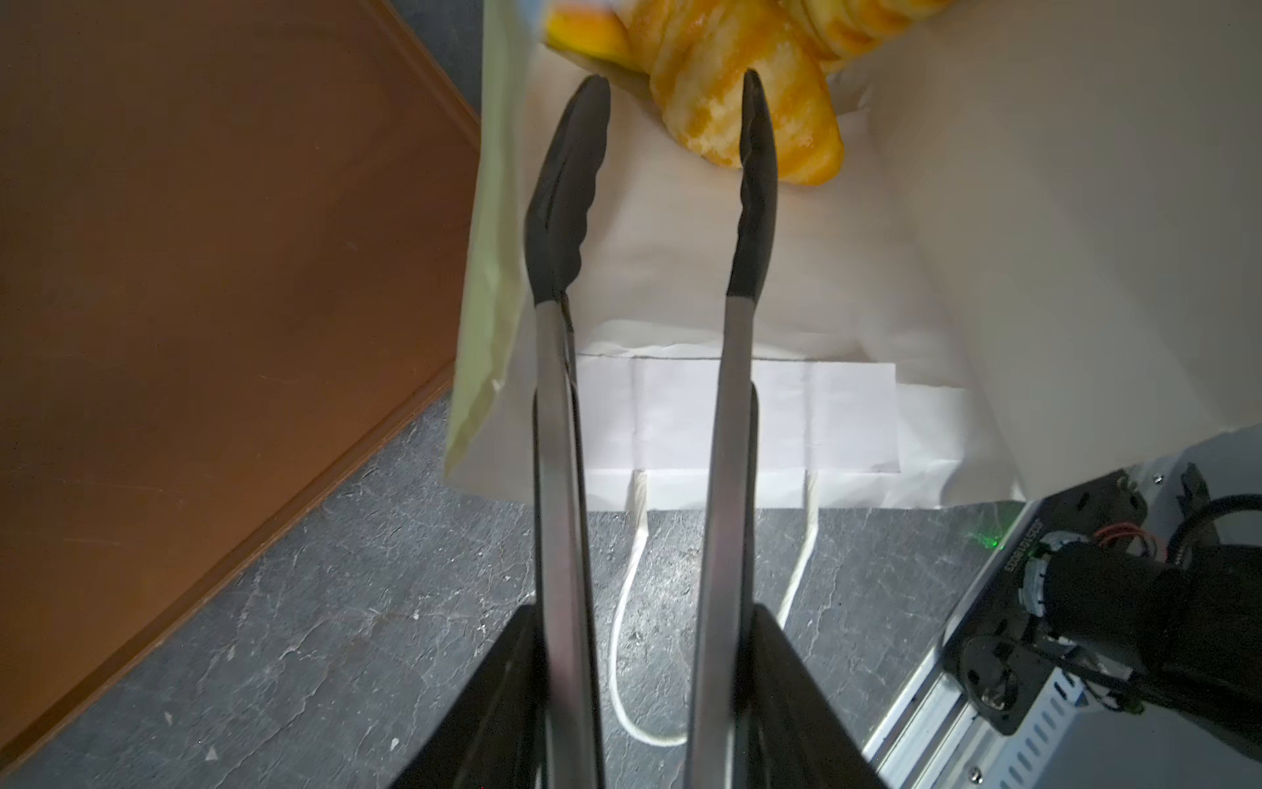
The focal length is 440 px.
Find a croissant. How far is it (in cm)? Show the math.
Pixel: (699, 42)
Opposite edges: (662, 111), (816, 60)
Apparent size = √((816 - 662)² + (111 - 60)²) = 162 px
Actual size ≈ 7.3 cm
Depth = focal length × actual size / apparent size = 440 × 7.3 / 162 = 19.8 cm
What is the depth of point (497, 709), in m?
0.069
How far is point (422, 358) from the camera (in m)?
0.224
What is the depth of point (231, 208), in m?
0.206
